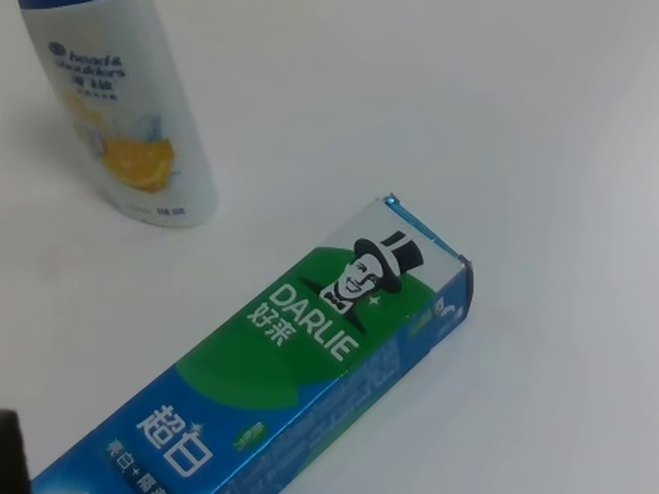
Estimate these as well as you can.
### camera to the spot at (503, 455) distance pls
39.3 centimeters

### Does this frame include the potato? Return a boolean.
false

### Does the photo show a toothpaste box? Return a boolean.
true

